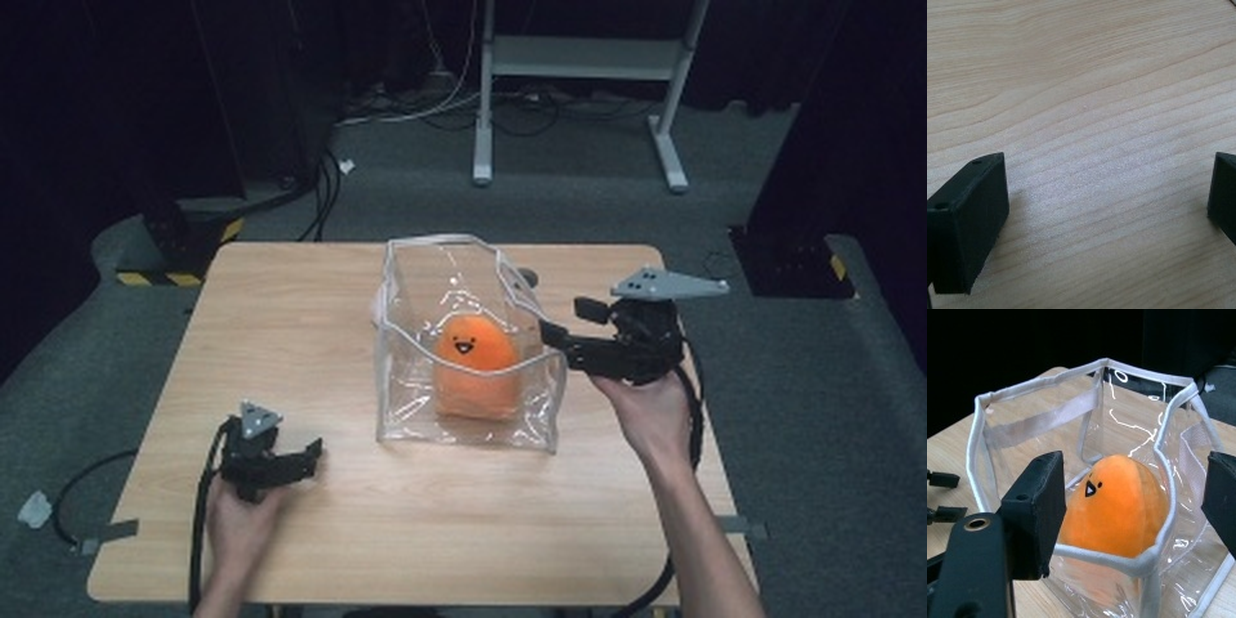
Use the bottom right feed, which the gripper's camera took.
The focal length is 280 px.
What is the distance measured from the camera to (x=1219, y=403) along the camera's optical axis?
1.48 metres

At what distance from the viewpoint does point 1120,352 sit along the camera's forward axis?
1.48 m

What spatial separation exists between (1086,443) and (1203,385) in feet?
4.83

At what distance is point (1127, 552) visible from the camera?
0.23 metres

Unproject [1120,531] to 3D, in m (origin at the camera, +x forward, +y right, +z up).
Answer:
(0.235, 0.034, -0.057)

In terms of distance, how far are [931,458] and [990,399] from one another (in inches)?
13.99

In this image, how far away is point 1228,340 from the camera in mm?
1653

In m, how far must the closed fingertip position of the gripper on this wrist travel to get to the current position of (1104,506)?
0.14

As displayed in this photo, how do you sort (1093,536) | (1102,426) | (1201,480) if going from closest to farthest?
1. (1201,480)
2. (1093,536)
3. (1102,426)

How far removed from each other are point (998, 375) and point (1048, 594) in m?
0.99

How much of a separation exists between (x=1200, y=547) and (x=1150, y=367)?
4.607 ft

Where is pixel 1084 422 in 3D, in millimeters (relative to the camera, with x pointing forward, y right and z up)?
(390, 6, 56)

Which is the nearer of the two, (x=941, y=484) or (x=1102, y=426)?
(x=1102, y=426)

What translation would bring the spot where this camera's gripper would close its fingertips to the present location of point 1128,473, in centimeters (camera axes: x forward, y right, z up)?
(14.1, 2.2, -0.2)

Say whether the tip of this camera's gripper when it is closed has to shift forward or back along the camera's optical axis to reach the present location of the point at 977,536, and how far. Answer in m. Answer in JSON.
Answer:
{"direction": "back", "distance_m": 0.045}

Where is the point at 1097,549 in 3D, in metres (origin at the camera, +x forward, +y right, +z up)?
(0.242, 0.014, -0.074)

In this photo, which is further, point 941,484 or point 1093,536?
point 941,484

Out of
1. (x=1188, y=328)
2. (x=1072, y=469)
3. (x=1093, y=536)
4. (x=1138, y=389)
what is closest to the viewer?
(x=1093, y=536)

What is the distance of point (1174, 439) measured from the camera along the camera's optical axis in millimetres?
247

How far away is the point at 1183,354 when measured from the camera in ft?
4.54

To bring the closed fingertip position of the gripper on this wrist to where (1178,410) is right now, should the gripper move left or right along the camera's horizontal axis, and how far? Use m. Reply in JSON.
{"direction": "right", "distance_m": 0.063}

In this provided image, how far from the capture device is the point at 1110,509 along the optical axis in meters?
0.24

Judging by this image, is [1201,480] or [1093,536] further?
[1093,536]

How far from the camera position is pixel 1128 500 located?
0.787 ft

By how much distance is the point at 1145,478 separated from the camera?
0.844 feet

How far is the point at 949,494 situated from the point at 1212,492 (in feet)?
1.52

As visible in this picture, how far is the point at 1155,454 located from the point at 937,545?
351 mm
